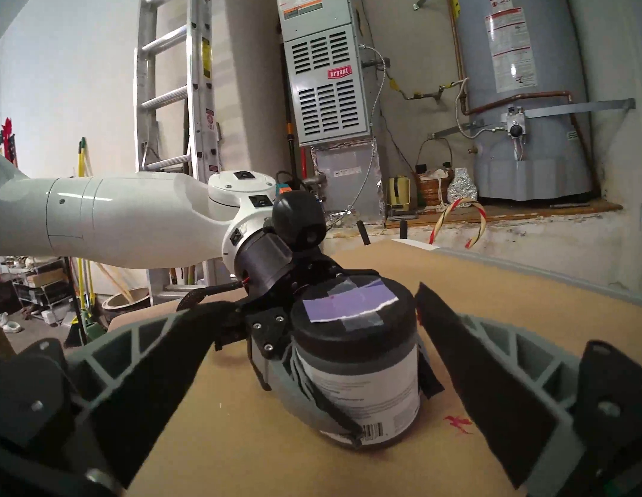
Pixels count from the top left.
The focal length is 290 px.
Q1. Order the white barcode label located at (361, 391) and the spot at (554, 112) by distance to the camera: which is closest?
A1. the white barcode label located at (361, 391)

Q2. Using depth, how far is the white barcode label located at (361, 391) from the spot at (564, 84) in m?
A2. 1.680m

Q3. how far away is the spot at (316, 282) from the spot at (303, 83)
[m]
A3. 1.375m

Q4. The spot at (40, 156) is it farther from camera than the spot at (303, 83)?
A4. yes

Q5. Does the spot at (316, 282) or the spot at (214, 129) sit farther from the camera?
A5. the spot at (214, 129)

